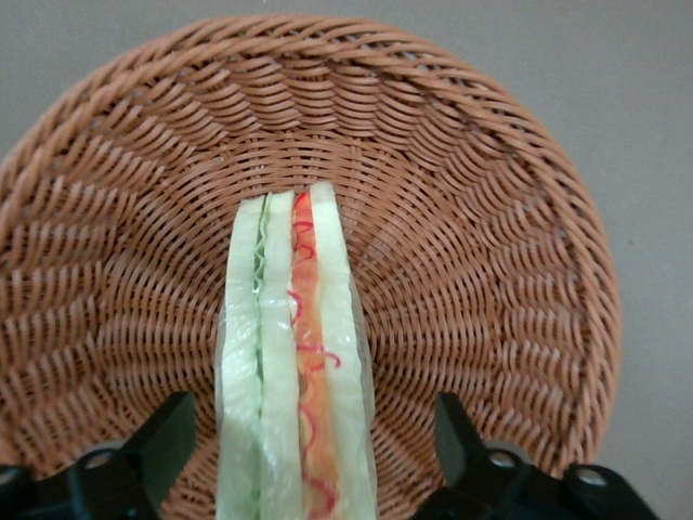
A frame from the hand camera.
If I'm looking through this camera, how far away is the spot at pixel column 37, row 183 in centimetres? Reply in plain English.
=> Roughly 17.4 cm from the viewpoint.
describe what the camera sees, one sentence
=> A clear-wrapped sandwich with green and orange-red fillings lies in a brown wicker basket on a grey surface, with two black gripper fingers at the bottom edge.
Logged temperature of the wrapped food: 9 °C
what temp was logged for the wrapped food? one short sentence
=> The wrapped food was logged at 9 °C.
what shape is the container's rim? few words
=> round, roughly circular
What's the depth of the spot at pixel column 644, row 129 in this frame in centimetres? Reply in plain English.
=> It's about 23.5 cm away.
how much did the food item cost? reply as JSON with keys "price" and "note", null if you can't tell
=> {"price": null, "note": "can't tell the price from the photo"}
